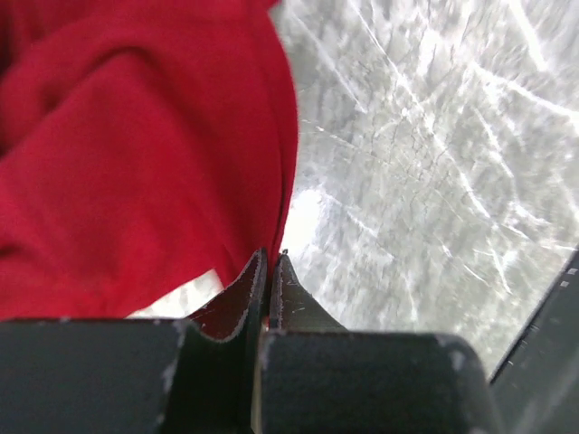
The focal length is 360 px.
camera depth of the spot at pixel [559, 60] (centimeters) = 22.0
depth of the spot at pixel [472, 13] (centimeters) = 20.5
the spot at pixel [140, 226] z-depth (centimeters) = 19.8
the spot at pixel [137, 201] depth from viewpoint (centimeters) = 19.4
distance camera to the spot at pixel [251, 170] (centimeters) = 19.9
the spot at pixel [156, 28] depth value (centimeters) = 17.3
